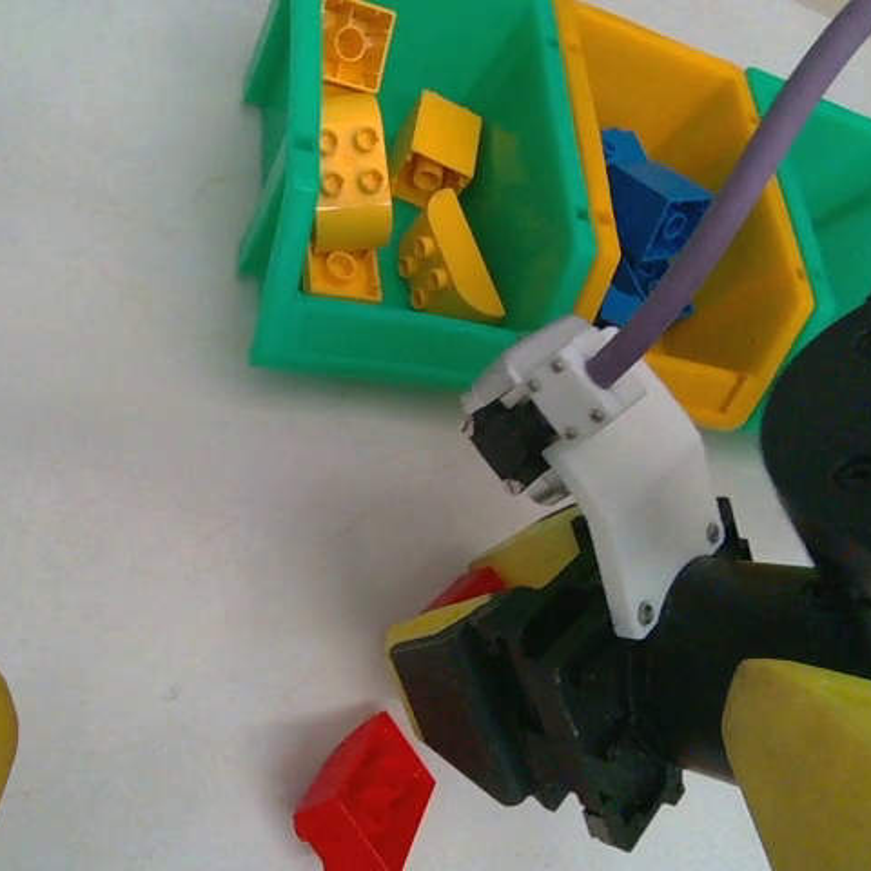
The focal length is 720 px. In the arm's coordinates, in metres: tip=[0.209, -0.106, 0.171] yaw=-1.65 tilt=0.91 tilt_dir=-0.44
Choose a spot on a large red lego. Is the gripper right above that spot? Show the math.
Large red lego: at (362, 812)
Where the gripper would land: (164, 712)
Gap right in the picture ≈ 0.061 m
Gap up in the picture ≈ -0.029 m
Picture right, in the arm's axes = (cos(yaw), sin(yaw)) = (cos(-1.65), sin(-1.65)) = (-0.079, -0.997)
Picture up, in the arm's axes = (-sin(yaw), cos(yaw)) = (0.997, -0.079)
Move = gap right * picture right + gap up * picture up = 0.061 * (-0.079, -0.997) + (-0.029) * (0.997, -0.079) = (-0.034, -0.059) m
Target = tip + move = (0.209, -0.106) + (-0.034, -0.059) = (0.175, -0.165) m
Length of the move = sqrt((-0.034)^2 + (-0.059)^2) = 0.068 m
Lined up (within 0.02 m)? 0.068 >= 0.02, so no
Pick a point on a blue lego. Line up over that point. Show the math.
Blue lego: at (619, 144)
Where the gripper would land: (164, 712)
Gap right in the picture ≈ 0.198 m
Gap up in the picture ≈ 0.274 m
Picture right, in the arm's axes = (cos(yaw), sin(yaw)) = (cos(-1.65), sin(-1.65)) = (-0.079, -0.997)
Picture up, in the arm's axes = (-sin(yaw), cos(yaw)) = (0.997, -0.079)
Move = gap right * picture right + gap up * picture up = 0.198 * (-0.079, -0.997) + 0.274 * (0.997, -0.079) = (0.258, -0.219) m
Target = tip + move = (0.209, -0.106) + (0.258, -0.219) = (0.467, -0.325) m
Length of the move = sqrt(0.258^2 + (-0.219)^2) = 0.338 m
Already lined up (within 0.02 m)? 0.338 >= 0.02, so no
